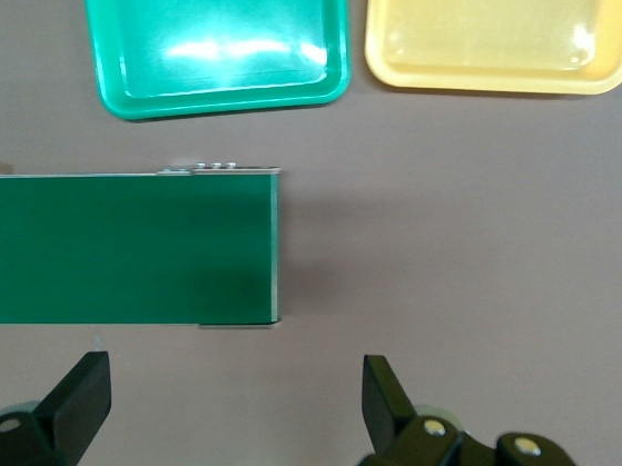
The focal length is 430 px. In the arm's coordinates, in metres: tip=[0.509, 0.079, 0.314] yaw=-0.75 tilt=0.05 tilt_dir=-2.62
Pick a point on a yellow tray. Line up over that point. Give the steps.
Yellow tray: pixel (490, 16)
Going straight down, the gripper lands at: (258, 228)
Error right in the picture ≈ 0.237 m
Error up in the picture ≈ 0.205 m
Picture right, in the arm's axes = (cos(yaw), sin(yaw)) = (cos(-0.75), sin(-0.75)) = (0.732, -0.682)
Picture up, in the arm's axes = (-sin(yaw), cos(yaw)) = (0.682, 0.732)
Move = error right × picture right + error up × picture up = 0.237 × (0.732, -0.682) + 0.205 × (0.682, 0.732) = (0.313, -0.012) m
Goal = tip + move = (0.509, 0.079) + (0.313, -0.012) = (0.822, 0.067) m
Distance to move = √(0.313² + (-0.012)²) = 0.313 m
Lined up already (within 0.02 m)? 0.313 ≥ 0.02, so no
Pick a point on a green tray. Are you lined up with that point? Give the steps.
Green tray: pixel (205, 27)
Going straight down, the gripper lands at: (258, 228)
Error right in the picture ≈ -0.053 m
Error up in the picture ≈ 0.198 m
Picture right, in the arm's axes = (cos(yaw), sin(yaw)) = (cos(-0.75), sin(-0.75)) = (0.732, -0.682)
Picture up, in the arm's axes = (-sin(yaw), cos(yaw)) = (0.682, 0.732)
Move = error right × picture right + error up × picture up = -0.053 × (0.732, -0.682) + 0.198 × (0.682, 0.732) = (0.096, 0.181) m
Goal = tip + move = (0.509, 0.079) + (0.096, 0.181) = (0.605, 0.260) m
Distance to move = √(0.096² + 0.181²) = 0.205 m
Lined up (within 0.02 m)? 0.205 ≥ 0.02, so no
